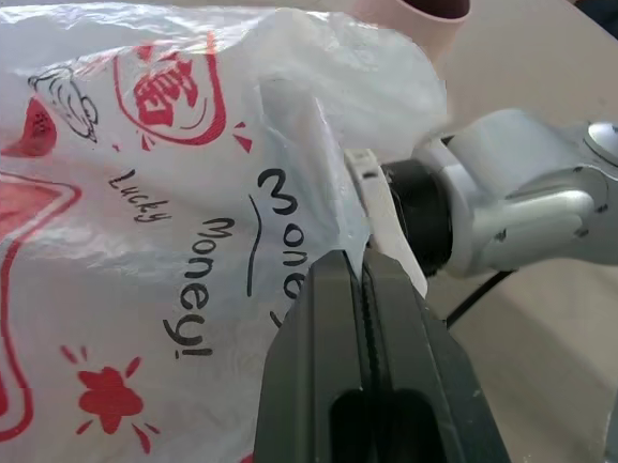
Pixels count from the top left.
How much is the distance from pixel column 553, row 218 to pixel column 334, row 251?
a: 272 mm
b: 125 mm

b

Let me know the depth of pixel column 440, row 325.
a: 322 mm
b: 115 mm
c: 69 mm
d: 193 mm

c

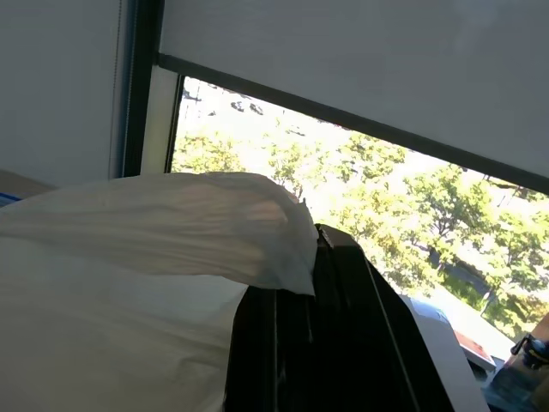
How much is the distance from pixel column 325, row 256 to pixel column 268, row 196?
a: 22 mm
b: 10 mm

a

Let me know the depth of pixel column 122, row 149.
a: 397 mm
b: 859 mm

b

